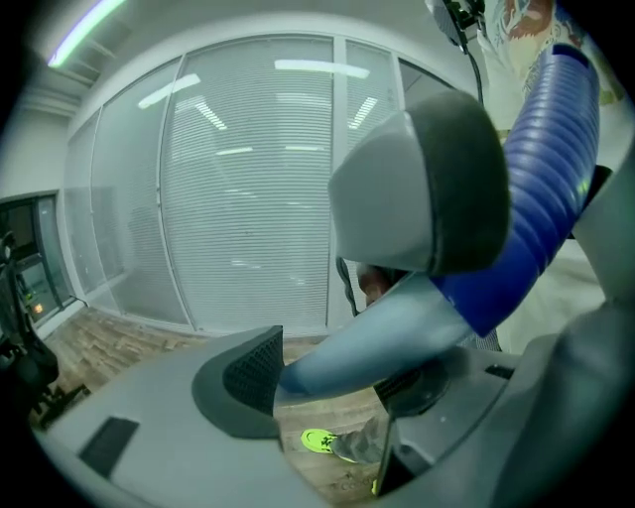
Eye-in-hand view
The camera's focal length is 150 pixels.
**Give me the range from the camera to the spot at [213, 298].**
1.018 meters

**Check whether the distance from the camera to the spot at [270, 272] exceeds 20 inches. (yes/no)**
yes

